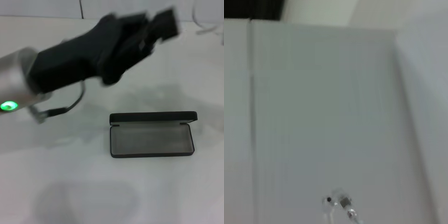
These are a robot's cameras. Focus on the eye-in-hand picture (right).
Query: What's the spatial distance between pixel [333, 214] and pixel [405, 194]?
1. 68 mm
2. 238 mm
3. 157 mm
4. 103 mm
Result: 3
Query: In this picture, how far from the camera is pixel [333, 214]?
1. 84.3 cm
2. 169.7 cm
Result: 1
